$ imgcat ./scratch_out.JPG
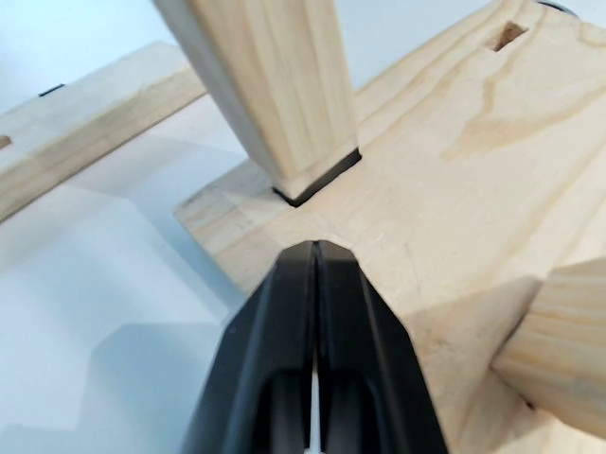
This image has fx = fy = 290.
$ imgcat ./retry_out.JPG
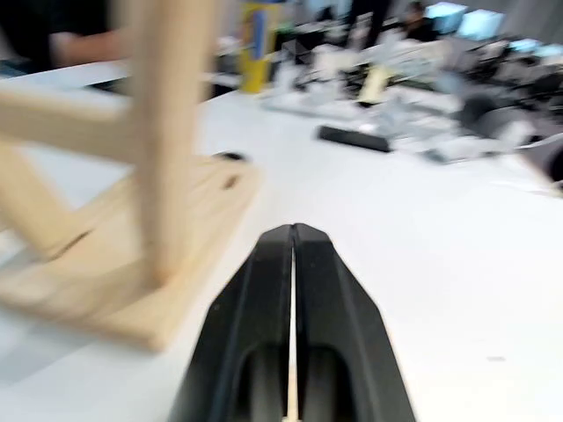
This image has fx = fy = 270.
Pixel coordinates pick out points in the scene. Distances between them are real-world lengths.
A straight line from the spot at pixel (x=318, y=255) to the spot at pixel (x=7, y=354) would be 0.209 metres long.
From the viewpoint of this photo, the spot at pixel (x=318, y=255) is 0.072 metres away.
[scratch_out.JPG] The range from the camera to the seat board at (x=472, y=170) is 0.118 metres.
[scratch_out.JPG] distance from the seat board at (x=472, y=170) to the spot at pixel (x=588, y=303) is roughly 0.063 metres
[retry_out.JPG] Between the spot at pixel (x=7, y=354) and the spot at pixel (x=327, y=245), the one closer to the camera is the spot at pixel (x=327, y=245).
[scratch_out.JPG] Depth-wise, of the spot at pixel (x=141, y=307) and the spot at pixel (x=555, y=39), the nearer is the spot at pixel (x=141, y=307).
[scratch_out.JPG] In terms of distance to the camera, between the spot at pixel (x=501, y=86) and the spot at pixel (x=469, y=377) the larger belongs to the spot at pixel (x=501, y=86).
